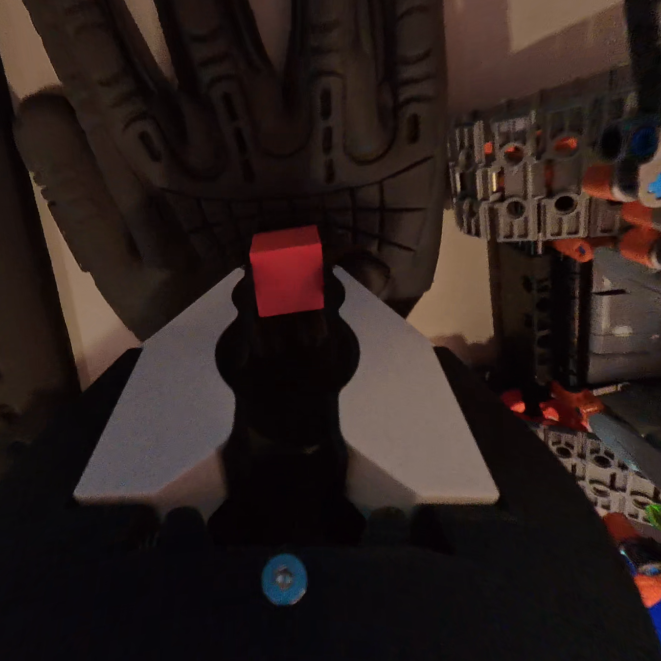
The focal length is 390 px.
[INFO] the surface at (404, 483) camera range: 0.068 m
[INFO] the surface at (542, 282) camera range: 0.150 m
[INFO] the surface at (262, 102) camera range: 0.115 m
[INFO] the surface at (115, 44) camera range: 0.105 m
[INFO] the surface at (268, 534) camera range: 0.152 m
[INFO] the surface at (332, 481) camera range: 0.167 m
